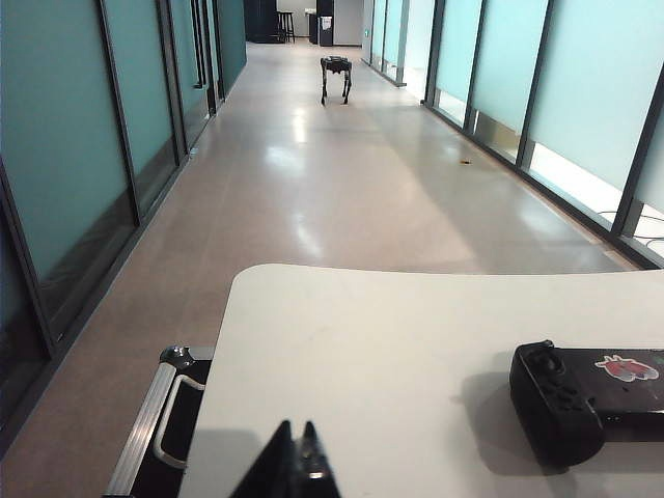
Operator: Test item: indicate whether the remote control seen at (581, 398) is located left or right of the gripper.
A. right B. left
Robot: A
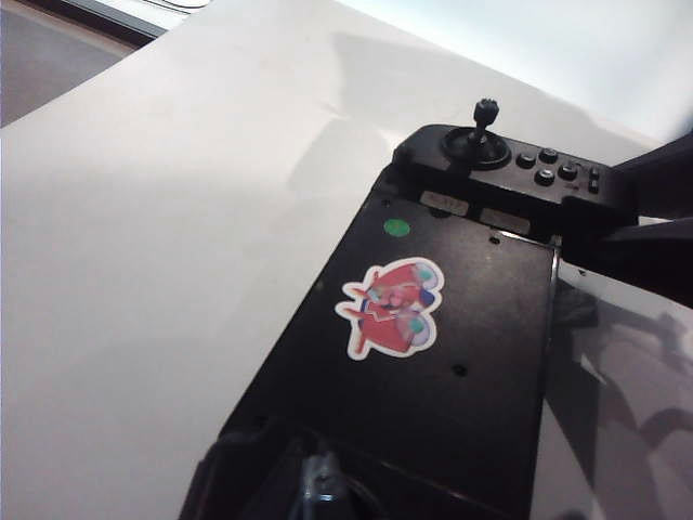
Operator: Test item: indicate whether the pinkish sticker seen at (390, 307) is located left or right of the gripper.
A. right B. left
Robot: A
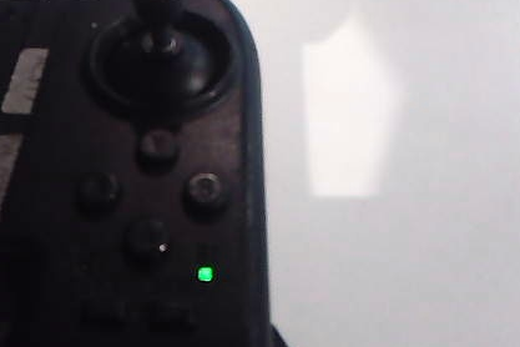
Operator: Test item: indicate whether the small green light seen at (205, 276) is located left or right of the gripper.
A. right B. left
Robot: A
